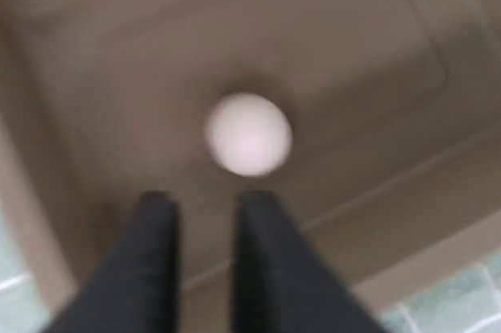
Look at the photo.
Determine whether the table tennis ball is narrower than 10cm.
Yes
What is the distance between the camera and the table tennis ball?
34.9cm
